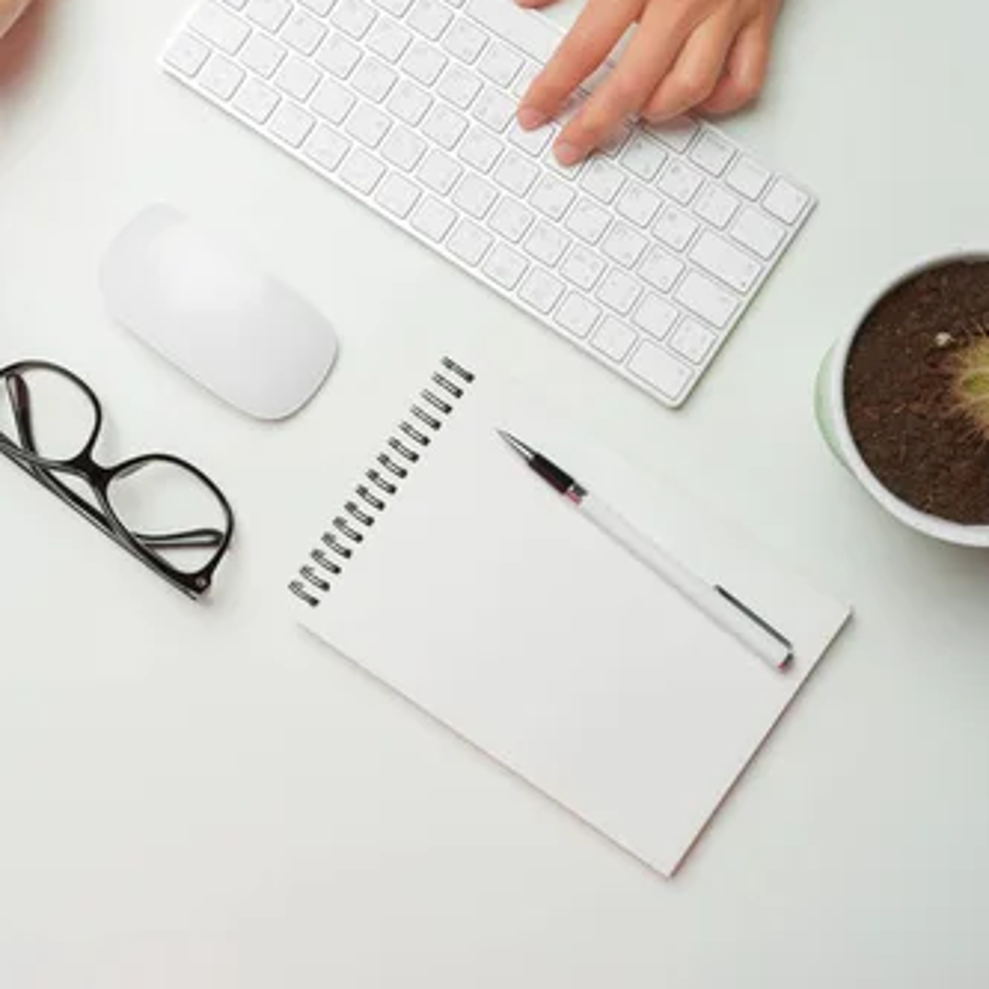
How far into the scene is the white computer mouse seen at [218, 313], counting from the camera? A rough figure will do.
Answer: About 79 centimeters from the camera.
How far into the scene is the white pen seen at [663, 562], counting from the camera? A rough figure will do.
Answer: About 78 centimeters from the camera.
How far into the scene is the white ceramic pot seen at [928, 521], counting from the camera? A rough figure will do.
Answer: About 71 centimeters from the camera.
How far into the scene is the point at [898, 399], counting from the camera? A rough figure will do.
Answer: About 73 centimeters from the camera.
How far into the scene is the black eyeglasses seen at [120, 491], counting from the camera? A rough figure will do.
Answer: About 80 centimeters from the camera.
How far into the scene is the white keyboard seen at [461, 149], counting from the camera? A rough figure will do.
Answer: About 80 centimeters from the camera.
